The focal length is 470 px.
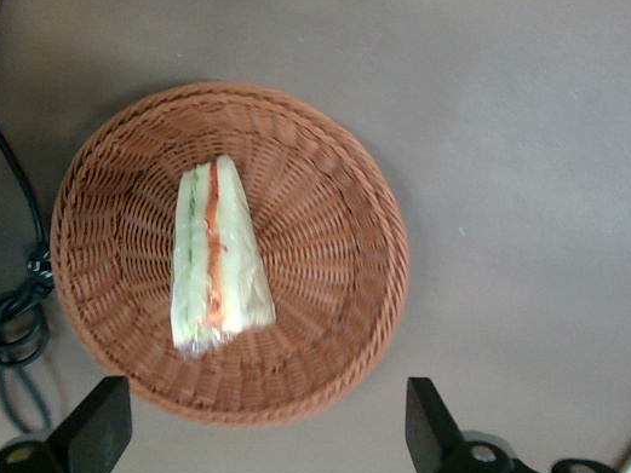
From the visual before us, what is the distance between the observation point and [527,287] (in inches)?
16.75

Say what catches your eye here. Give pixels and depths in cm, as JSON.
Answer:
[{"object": "basket", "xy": [330, 311], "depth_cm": 42.4}, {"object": "sandwich", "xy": [218, 259], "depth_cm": 33.2}]

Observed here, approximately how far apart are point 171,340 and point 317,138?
0.239m

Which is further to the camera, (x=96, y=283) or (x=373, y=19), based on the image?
(x=96, y=283)

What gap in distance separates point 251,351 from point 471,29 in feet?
1.101

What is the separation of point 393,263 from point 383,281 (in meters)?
0.021

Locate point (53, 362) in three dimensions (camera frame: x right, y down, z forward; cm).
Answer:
(-26.6, 12.8, 47.1)

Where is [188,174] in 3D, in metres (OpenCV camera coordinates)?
(-0.105, -0.051, 0.386)

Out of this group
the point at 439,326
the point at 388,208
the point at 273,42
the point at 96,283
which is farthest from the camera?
the point at 439,326

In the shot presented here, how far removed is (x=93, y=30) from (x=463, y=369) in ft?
1.468

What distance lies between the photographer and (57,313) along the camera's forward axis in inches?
17.98

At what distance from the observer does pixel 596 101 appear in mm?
382

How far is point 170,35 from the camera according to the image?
38.4 centimetres

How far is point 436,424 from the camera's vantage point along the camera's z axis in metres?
0.117

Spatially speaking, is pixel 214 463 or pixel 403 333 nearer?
pixel 403 333

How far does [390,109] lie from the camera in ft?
1.284

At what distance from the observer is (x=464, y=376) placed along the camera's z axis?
452 mm

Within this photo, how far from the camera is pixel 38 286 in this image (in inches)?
16.93
